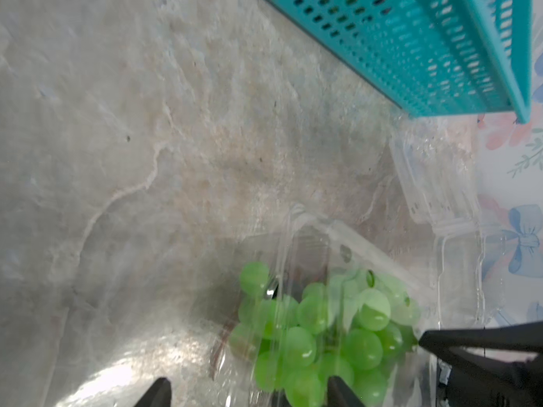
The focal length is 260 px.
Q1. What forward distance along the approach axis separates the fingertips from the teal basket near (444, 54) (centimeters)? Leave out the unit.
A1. 18.1

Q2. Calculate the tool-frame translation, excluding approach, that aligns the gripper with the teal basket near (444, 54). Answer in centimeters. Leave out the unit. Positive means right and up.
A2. (+15.2, +11.6)

